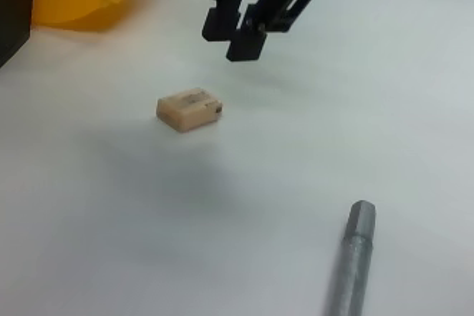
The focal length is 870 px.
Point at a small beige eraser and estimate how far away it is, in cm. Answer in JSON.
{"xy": [191, 109], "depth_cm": 48.5}
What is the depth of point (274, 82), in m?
0.557
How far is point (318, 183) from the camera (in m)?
0.457
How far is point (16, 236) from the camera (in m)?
0.381
